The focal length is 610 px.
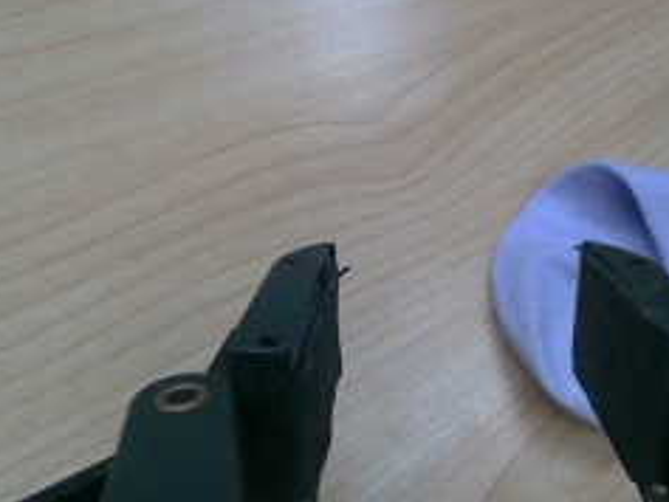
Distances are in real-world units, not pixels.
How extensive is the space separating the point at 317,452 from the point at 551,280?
0.318ft

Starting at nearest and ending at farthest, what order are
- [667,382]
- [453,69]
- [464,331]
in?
[667,382], [464,331], [453,69]

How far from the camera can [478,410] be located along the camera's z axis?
0.146 metres

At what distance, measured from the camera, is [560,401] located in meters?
0.139

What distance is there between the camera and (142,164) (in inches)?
7.60

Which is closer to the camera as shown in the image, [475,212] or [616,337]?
[616,337]

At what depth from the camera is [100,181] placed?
0.189 m

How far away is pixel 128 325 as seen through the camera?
6.38 inches

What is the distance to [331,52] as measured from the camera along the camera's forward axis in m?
0.222

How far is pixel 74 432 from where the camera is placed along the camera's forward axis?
14.6 cm

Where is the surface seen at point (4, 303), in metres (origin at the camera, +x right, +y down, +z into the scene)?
(-0.085, 0.014, 0.167)

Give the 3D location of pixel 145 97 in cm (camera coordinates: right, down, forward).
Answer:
(-6.2, -5.1, 21.0)

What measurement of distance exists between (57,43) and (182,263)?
10.9 centimetres

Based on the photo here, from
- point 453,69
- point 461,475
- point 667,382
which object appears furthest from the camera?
point 453,69

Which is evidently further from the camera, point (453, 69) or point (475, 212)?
point (453, 69)

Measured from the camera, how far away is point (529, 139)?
19.6cm

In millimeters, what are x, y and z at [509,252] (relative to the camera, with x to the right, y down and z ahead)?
(49, 0, 166)

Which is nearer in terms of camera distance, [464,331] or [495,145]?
[464,331]

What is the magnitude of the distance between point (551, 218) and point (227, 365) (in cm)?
12.8

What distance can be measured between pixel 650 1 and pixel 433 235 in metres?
0.154

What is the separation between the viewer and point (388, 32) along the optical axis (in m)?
0.228

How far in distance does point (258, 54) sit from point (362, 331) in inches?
4.53

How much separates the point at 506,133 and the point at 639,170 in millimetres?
48
